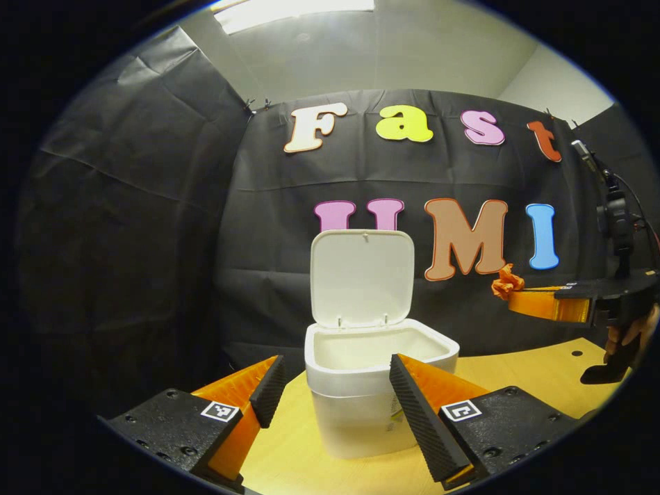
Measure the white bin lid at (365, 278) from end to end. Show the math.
Physical size ~ 18.8 cm
Opposite edges: (310, 278), (413, 278)
Apparent size = 413 - 310 = 103 px
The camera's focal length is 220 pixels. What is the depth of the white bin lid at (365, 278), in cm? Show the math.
Distance = focal length * physical size / apparent size = 220 * 18.8 / 103 = 40.2 cm
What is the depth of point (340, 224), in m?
0.77
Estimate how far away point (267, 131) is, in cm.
84.9
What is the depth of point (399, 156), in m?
0.72
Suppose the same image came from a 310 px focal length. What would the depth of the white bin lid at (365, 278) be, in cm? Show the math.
Distance = focal length * physical size / apparent size = 310 * 18.8 / 103 = 56.6 cm
